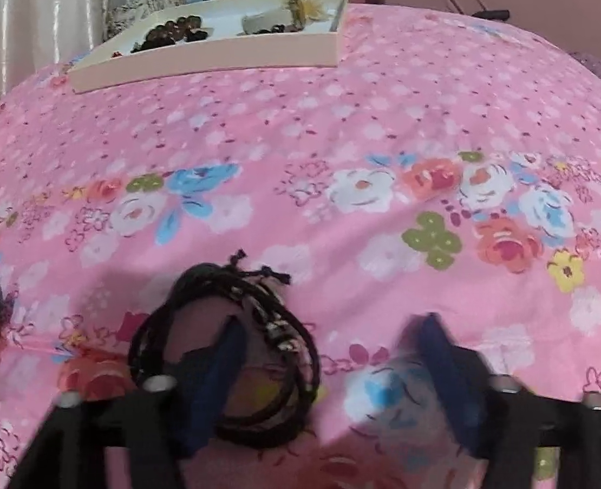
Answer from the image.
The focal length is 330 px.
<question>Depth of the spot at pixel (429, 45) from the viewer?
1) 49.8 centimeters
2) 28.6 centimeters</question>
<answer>2</answer>
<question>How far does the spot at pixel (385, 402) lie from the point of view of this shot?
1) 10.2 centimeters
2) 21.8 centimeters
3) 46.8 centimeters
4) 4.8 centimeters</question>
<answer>1</answer>
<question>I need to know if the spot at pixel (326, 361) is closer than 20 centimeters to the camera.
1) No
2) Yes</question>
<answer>2</answer>
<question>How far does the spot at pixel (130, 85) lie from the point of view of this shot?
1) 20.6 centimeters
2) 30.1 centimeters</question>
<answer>2</answer>
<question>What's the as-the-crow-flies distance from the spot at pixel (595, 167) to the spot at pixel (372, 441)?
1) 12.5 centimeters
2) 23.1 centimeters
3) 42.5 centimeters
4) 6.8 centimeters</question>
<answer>2</answer>
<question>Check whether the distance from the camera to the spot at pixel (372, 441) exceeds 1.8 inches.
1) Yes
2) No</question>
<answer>1</answer>
